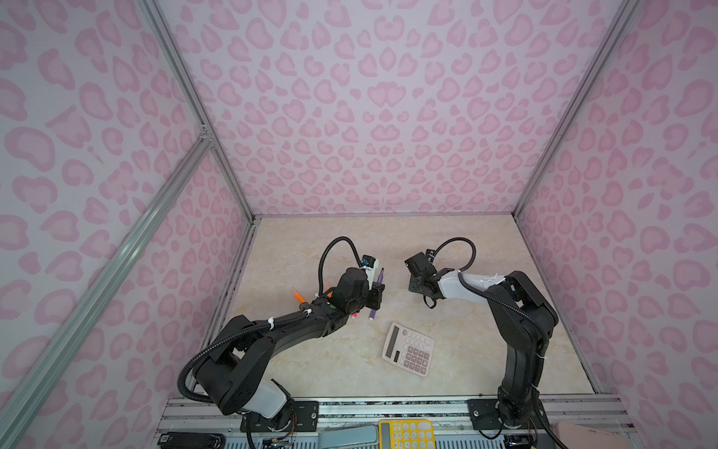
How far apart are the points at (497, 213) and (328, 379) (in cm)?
98.0
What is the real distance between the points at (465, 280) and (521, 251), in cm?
61.0
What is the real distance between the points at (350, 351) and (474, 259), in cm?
46.3
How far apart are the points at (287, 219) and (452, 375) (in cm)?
87.4
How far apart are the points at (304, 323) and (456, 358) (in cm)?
52.7
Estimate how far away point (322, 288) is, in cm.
70.5
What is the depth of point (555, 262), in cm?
104.3
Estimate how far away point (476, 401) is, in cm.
77.1
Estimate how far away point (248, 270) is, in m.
1.062
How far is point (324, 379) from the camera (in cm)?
81.5
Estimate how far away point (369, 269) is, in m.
0.788
